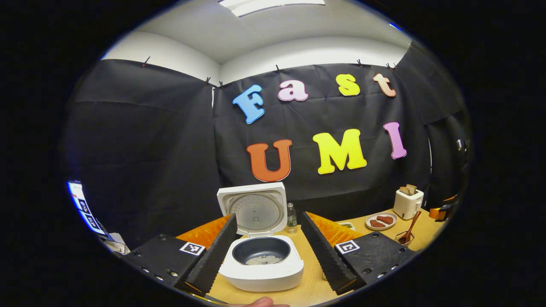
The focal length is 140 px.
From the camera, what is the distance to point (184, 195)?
673 millimetres

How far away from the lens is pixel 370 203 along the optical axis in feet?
2.19

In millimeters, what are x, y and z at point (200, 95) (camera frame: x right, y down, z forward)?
(-557, -531, 854)

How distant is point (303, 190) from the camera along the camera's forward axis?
788mm

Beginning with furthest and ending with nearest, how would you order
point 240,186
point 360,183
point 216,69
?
1. point 216,69
2. point 360,183
3. point 240,186

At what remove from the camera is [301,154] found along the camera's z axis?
820 mm

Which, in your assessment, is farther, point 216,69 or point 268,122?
point 216,69

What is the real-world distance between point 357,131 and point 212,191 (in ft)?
3.43

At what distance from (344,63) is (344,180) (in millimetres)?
1052

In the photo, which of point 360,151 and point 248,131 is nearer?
point 360,151

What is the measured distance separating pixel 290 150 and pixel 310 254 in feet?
2.19

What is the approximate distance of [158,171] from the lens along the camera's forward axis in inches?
22.43

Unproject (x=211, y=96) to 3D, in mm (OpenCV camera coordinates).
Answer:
(-501, -553, 948)

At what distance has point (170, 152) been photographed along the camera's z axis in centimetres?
65.0

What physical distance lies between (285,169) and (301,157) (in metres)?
0.13

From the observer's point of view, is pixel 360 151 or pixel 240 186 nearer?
pixel 240 186

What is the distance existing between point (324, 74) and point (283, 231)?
48.46 inches

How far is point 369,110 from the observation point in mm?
700

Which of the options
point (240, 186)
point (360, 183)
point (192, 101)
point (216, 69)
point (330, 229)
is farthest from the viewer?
point (216, 69)

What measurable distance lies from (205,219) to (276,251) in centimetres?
57.8

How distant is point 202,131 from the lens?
85.8 cm

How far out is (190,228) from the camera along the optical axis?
0.63 m

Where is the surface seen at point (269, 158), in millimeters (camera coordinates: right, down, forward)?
(-14, 21, 874)
